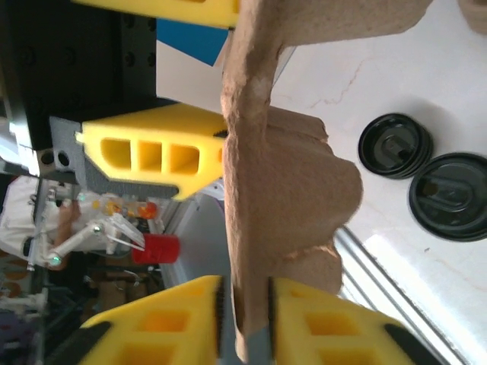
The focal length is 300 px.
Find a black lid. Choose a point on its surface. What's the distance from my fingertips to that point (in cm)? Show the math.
Where the fingertips would meet: at (246, 289), depth ≈ 9.4 cm
Black lid: at (449, 190), depth ≈ 29.0 cm
Forward = object depth - fingertip depth = 29.0 - 9.4 = 19.6 cm
Right of the fingertips ≈ 20.2 cm
Down from the fingertips ≈ -2.6 cm
Total distance = √(forward² + right² + down²) = √(19.6² + 20.2² + (-2.6)²) = 28.3 cm
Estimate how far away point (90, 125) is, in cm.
9.7
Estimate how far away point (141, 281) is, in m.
2.826
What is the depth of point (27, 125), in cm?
10.1
